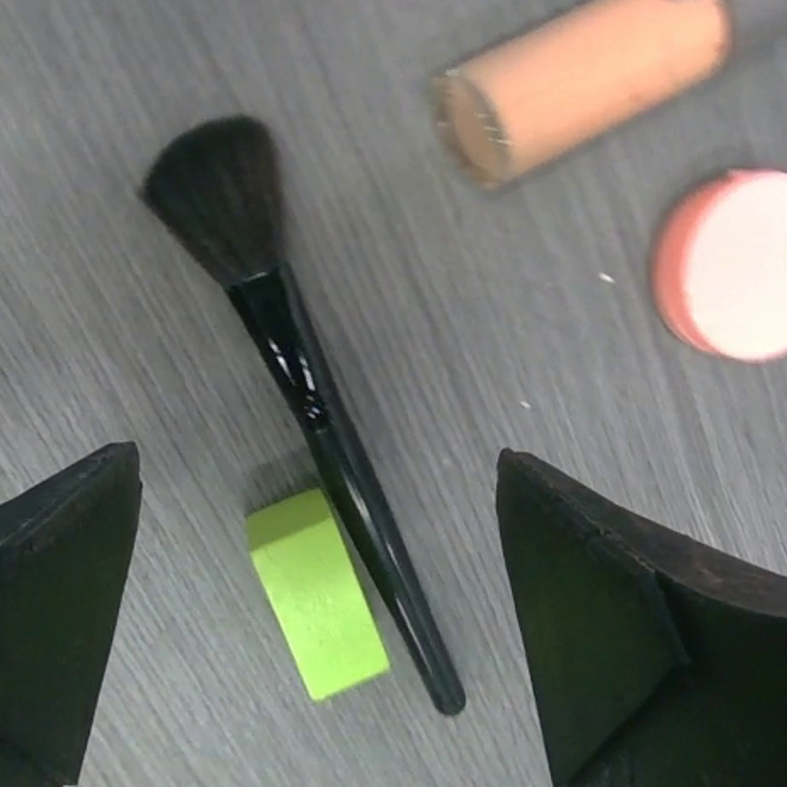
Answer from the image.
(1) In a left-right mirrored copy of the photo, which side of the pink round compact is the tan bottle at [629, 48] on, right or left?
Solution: Right.
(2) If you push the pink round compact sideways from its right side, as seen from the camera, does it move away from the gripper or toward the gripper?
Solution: Toward the gripper.
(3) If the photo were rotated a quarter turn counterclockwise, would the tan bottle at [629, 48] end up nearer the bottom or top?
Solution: Top.
